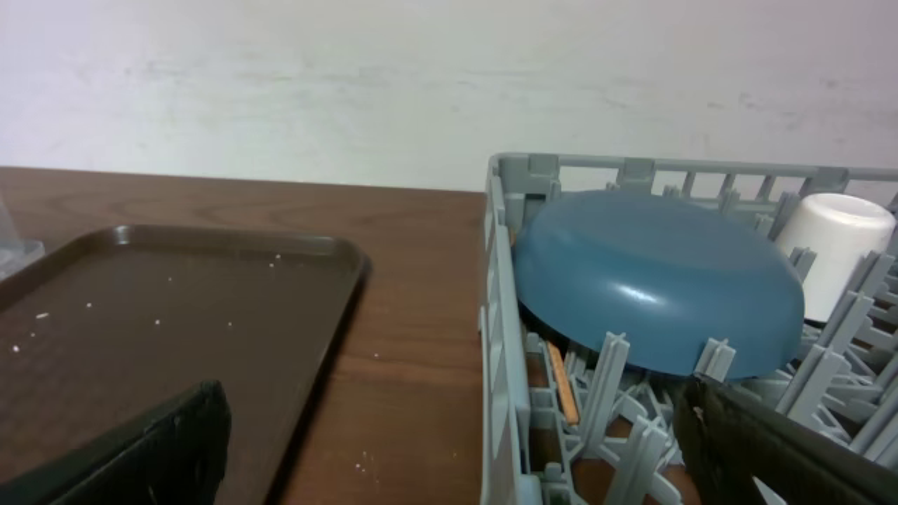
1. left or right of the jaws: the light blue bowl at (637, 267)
The answer is right.
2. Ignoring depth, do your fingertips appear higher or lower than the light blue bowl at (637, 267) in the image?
The fingertips are lower in the image.
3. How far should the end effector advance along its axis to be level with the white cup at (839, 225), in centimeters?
About 23.5 cm along the axis.
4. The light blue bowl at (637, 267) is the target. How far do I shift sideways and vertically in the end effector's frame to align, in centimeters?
Shift 11.2 cm right and 4.9 cm down.
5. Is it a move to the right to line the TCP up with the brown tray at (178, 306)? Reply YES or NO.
NO.
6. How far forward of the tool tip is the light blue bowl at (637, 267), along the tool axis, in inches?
About 6.6 in, forward only.
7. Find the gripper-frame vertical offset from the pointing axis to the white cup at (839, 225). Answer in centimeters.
The gripper's vertical error to the white cup at (839, 225), expressed in its own frame, is 4.8 cm down.
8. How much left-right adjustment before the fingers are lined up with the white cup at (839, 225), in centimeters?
28.4 cm right or so.
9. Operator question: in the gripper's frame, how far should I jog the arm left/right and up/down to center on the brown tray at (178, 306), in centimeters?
The gripper should go 22.8 cm left and 13.2 cm down.
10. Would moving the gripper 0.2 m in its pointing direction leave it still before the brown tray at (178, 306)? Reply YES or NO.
YES.
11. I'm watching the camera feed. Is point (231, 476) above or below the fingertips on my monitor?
Point (231, 476) appears below the fingertips in the image.
